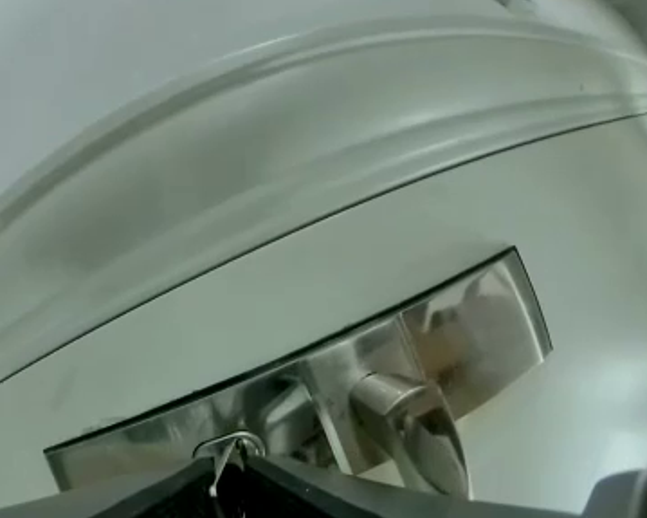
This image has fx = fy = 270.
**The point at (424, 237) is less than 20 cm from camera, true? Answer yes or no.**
yes

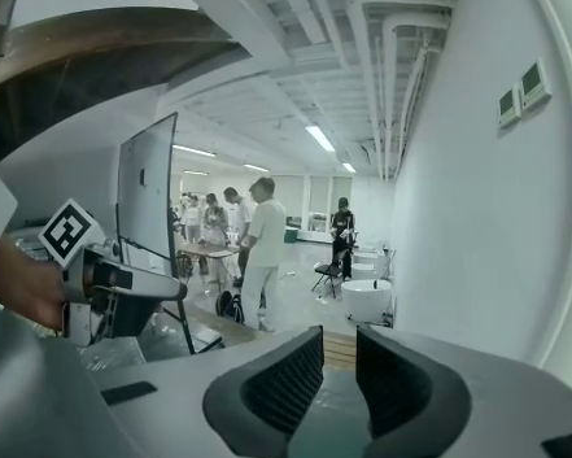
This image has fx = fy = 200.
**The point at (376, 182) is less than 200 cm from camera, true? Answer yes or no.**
no

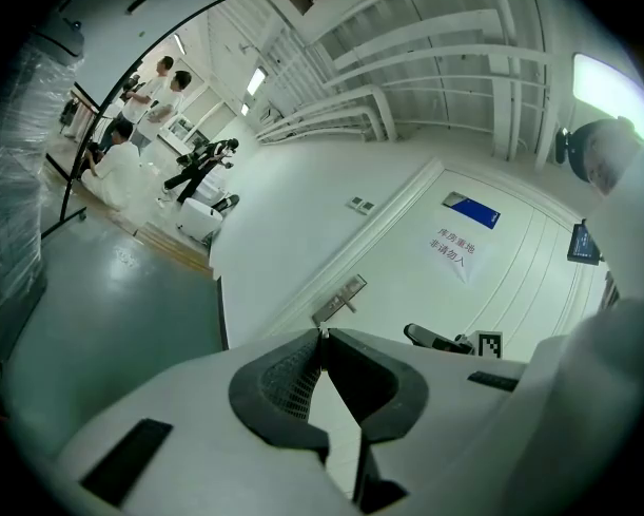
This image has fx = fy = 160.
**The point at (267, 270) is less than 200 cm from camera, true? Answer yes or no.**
yes

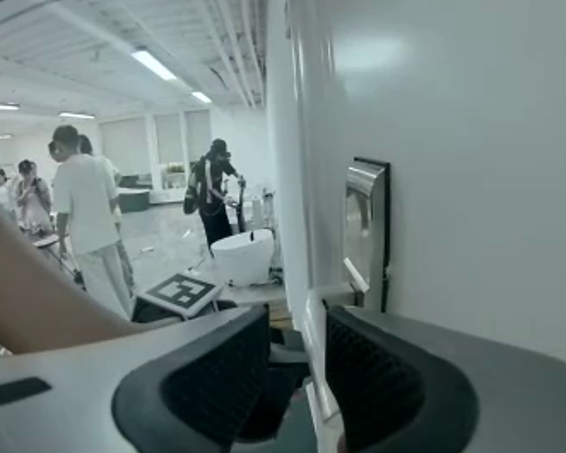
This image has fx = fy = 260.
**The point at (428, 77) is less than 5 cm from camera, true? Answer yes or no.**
no

